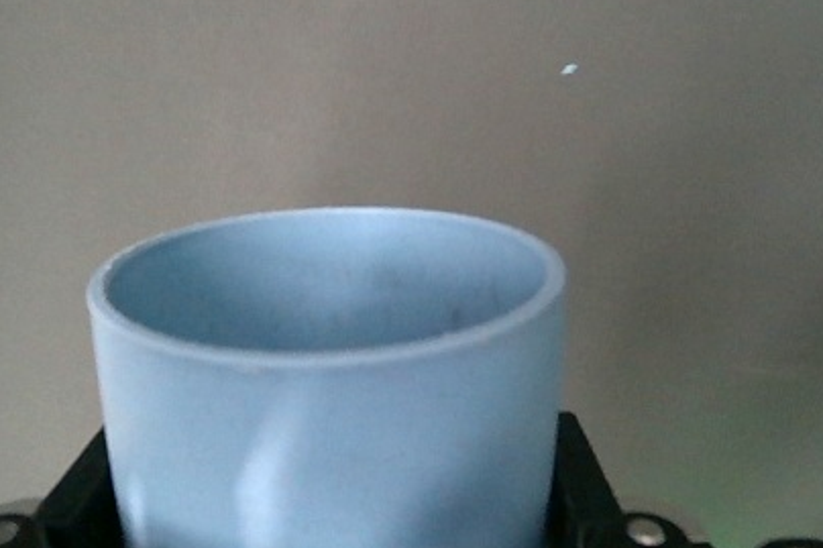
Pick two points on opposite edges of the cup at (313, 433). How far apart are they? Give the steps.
Physical size ≈ 7.3 cm
Edge pixels: (106, 433), (553, 433)
Apparent size = 553 - 106 = 447 px
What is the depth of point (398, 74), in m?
0.507
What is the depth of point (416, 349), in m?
0.117
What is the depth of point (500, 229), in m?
0.177
